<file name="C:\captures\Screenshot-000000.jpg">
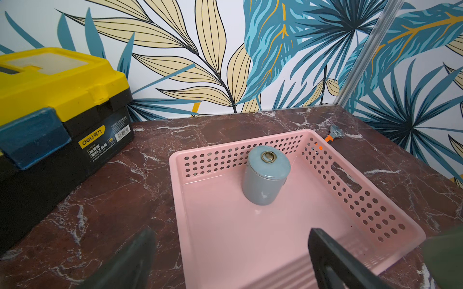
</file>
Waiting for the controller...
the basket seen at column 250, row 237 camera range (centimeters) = 28.2
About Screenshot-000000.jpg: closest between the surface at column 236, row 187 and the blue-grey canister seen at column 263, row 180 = blue-grey canister seen at column 263, row 180
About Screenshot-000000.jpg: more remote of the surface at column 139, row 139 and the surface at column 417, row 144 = surface at column 417, row 144
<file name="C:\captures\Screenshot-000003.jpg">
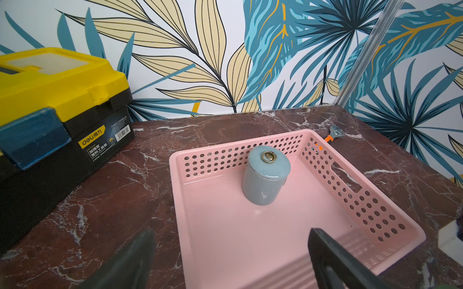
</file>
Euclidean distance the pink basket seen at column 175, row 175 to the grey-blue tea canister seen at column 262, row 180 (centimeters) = 14.6
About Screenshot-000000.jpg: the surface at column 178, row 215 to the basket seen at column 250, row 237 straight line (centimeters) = 13.9
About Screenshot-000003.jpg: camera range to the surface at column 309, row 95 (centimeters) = 70.5
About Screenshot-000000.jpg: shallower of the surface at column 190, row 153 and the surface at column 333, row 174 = surface at column 190, row 153
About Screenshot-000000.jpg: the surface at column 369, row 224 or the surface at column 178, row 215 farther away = surface at column 369, row 224
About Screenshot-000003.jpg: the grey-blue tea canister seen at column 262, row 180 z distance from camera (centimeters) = 28.0
